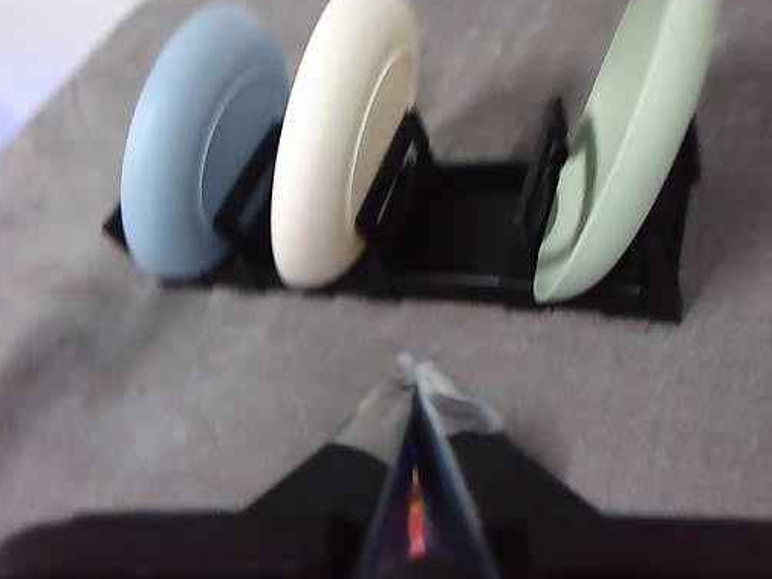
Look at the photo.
> Move the end effector until it points at the blue plate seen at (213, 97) — how far in each direction, sideways and vertical?
4.7 inches left; 0.3 inches up
> How far forward, along the gripper's axis, is the blue plate from the tips of the jaws?
11.7 inches
